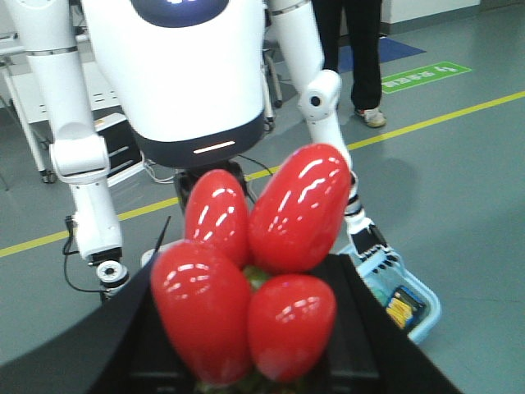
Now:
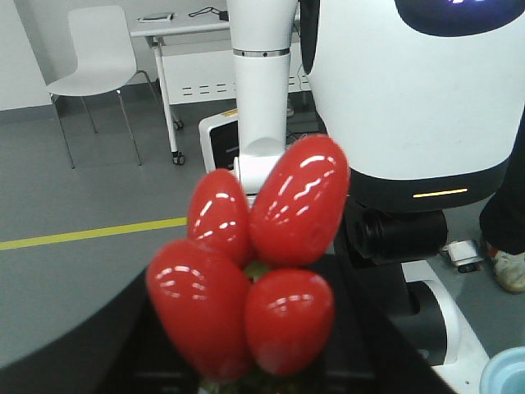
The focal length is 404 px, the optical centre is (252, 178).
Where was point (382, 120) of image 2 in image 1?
[152, 94]
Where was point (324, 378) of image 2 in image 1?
on the gripper
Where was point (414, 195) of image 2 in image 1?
[195, 151]
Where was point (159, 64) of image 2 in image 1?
[10, 84]
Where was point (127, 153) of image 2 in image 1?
out of view
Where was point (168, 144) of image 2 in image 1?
[35, 165]
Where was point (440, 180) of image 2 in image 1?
[212, 137]
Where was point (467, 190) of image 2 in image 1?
[234, 142]
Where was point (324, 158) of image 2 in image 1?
moved
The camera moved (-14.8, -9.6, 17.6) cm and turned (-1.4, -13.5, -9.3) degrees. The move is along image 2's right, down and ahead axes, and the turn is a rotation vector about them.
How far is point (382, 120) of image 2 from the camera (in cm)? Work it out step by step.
Match in image 1: (152, 94)
Lens distortion: small
With the camera's turn undone = (152, 94) rotated by (1.4, 13.5, 9.3) degrees = (264, 79)
Parallax in x = 264 - 382 = -118 px
Pixels from centre = 264 - 252 = 12 px
Depth = (focal length * move right - pixels from centre * move ahead) / parallax = (404 * (-14.8) - 12 * 17.6) / (-118) = (-5979.2 - 211.2) / (-118) = -6190.4 / (-118) = 52.5 cm
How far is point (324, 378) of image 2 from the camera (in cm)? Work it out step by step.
Match in image 1: it moves with the camera, so can't triangulate
Depth ≈ 7.6 cm
